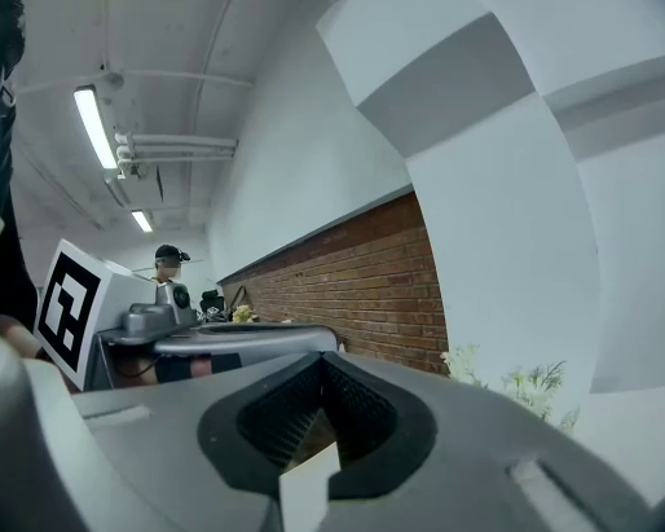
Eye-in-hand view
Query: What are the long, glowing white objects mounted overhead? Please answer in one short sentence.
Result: They are ceiling lights.
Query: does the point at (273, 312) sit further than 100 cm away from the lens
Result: yep
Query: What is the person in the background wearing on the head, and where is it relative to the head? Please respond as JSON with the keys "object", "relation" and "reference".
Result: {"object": "dark cap", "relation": "on", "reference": "person's head"}
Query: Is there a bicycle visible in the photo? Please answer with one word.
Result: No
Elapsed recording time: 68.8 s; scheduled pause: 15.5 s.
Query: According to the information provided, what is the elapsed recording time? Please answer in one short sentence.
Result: The elapsed recording time is 68.8 s.
